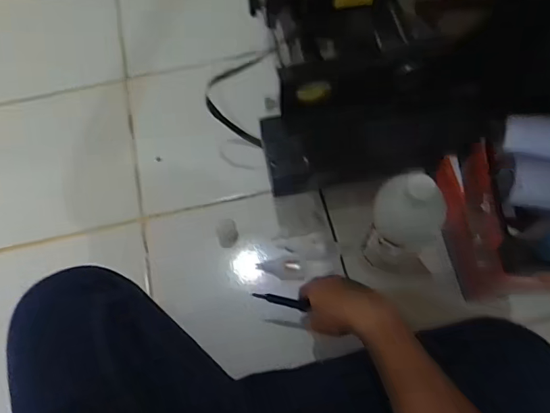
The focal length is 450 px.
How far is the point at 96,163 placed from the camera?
2.579ft

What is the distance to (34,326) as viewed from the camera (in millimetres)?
466

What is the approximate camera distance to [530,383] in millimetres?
525

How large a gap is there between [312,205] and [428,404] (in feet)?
1.217

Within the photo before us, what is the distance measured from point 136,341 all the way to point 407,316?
47.4 centimetres

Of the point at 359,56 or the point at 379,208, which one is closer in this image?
the point at 379,208

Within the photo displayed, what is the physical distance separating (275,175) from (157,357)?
299 millimetres

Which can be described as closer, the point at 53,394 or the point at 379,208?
the point at 53,394

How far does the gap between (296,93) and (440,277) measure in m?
0.350

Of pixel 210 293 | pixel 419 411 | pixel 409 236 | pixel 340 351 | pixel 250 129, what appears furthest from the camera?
pixel 250 129

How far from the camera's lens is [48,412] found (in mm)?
449

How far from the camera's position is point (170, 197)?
77.4 centimetres

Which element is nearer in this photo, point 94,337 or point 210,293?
point 94,337

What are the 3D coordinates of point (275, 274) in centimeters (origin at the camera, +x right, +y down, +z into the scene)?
(0.1, 10.5, 69.7)

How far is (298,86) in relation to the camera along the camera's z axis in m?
0.604

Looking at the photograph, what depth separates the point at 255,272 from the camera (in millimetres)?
710

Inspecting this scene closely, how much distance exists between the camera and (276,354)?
0.695 meters

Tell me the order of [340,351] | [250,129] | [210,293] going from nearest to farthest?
[340,351] → [210,293] → [250,129]

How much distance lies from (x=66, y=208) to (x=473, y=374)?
2.207ft

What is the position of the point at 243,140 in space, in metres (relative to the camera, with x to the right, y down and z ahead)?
(-0.054, -0.113, 0.780)

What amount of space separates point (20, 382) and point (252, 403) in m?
0.248

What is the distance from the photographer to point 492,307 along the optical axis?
65.9cm

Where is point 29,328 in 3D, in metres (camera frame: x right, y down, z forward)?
(-0.253, 0.125, 0.467)
